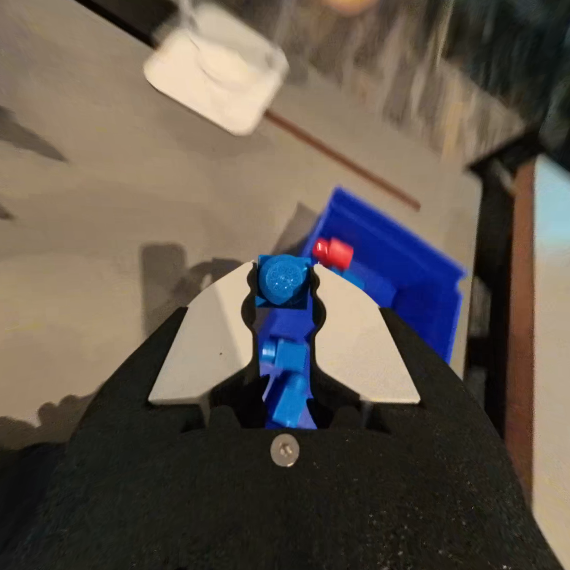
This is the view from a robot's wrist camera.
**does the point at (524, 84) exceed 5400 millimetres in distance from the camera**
No

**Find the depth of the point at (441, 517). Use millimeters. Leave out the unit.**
40

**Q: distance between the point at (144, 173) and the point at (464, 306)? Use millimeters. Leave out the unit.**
566

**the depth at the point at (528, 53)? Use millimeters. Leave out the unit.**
2217

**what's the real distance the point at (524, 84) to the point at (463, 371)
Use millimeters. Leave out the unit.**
3371

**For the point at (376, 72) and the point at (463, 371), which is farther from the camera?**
point at (376, 72)

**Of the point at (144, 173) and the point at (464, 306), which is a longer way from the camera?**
point at (464, 306)

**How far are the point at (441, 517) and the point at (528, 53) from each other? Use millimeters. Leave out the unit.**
3809

